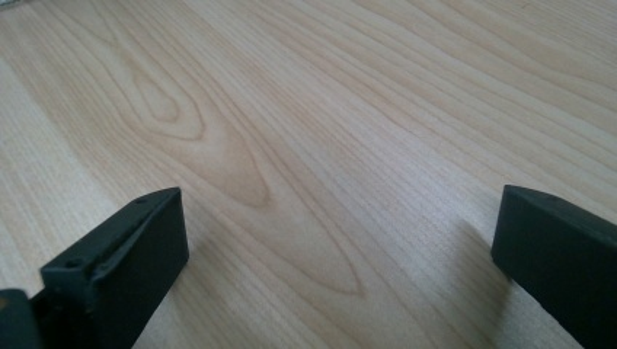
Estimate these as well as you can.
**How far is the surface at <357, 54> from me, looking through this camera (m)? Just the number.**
0.134

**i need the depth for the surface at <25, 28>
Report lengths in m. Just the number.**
0.144

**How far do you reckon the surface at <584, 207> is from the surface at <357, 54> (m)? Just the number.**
0.098

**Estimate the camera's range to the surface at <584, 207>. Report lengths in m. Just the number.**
0.102

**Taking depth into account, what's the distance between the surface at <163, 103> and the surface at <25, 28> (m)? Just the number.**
0.085

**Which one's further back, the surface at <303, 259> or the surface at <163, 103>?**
surface at <163, 103>

